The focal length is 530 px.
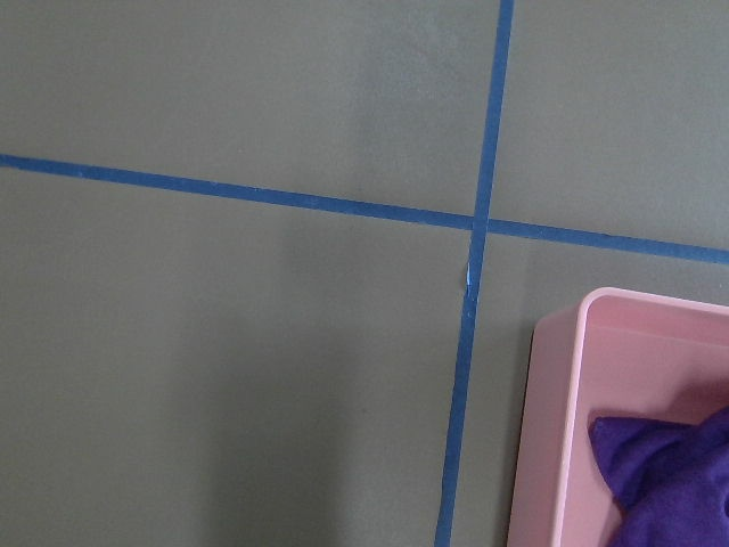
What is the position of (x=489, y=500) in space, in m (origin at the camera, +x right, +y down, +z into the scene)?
(0.082, 0.152, 0.350)

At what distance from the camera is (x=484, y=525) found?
349mm

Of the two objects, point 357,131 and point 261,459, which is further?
point 357,131

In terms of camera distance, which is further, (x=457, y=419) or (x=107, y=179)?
(x=107, y=179)

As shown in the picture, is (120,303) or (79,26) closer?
(120,303)

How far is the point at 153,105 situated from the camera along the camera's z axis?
0.386 meters

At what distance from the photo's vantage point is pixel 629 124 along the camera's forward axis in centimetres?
37.8

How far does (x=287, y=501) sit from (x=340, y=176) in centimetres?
22.7

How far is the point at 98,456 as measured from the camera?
0.357m

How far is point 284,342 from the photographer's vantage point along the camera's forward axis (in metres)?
0.364

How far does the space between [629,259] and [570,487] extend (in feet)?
0.525

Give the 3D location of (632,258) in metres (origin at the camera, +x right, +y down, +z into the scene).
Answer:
(0.186, -0.009, 0.367)

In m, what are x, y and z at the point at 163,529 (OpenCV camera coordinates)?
(-0.135, 0.172, 0.352)

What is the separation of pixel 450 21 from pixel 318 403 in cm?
29.3

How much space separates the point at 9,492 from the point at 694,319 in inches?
17.50

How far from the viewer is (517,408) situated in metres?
0.357

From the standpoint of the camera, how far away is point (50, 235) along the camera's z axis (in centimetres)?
37.6

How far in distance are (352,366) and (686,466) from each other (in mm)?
211

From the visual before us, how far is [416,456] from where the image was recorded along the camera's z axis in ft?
1.162

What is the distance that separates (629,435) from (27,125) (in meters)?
0.471

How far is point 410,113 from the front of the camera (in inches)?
15.02
